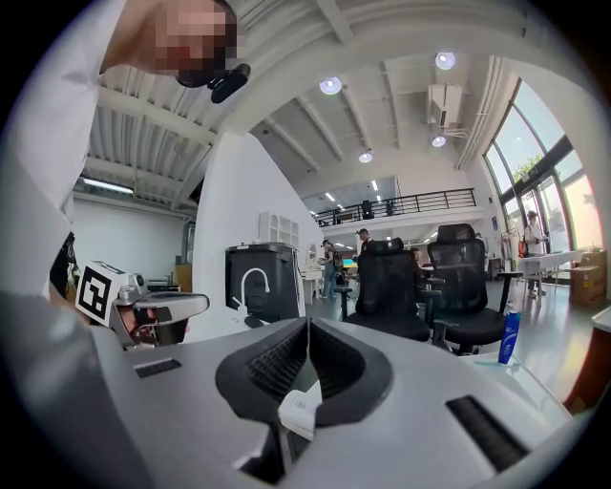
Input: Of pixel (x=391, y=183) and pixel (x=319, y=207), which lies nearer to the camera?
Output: pixel (x=391, y=183)
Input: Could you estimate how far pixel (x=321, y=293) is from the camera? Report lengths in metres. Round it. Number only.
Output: 4.1
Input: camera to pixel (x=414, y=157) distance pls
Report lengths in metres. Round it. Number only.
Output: 4.9
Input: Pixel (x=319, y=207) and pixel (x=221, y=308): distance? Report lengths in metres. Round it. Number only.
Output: 7.3
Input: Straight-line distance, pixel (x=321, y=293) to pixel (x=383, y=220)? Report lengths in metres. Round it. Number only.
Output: 3.9
